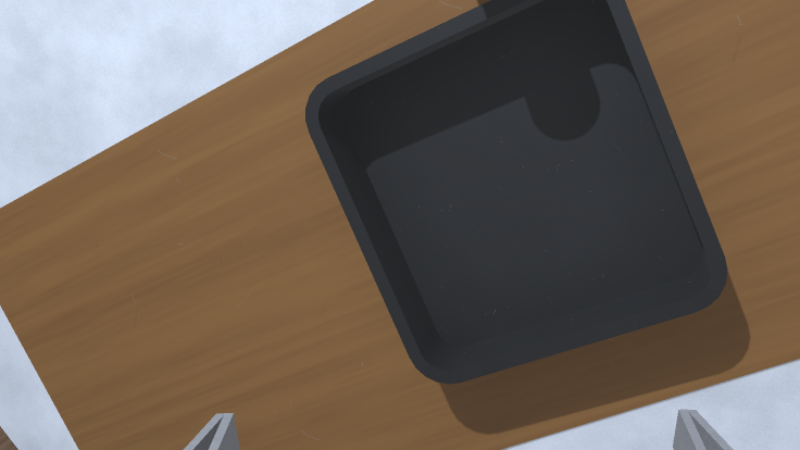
For the hand to aim right at the spot at column 17, row 8, up or down according to its camera? Answer in a sentence. Answer: Move up in the image.
Would the gripper have to move left or right to meet the tray at pixel column 519, row 180? Answer in a sentence. Answer: The answer is right.
Check whether the end effector's approach axis comes within 3 cm of the spot at column 459, row 183. Return a boolean. Answer: false
What is the forward (approach-axis) distance from the jaw tips to the tray at pixel column 519, row 180? Tell me briefly. Answer: 21.6 cm ahead.
Give the lateral move that would center the gripper on the spot at column 634, row 236. Tell me briefly. Answer: 8.6 cm right or so.
Side offset from my fingertips to the spot at column 17, row 8? Tell me briefly. Answer: Roughly 24.4 cm left for the spot at column 17, row 8.
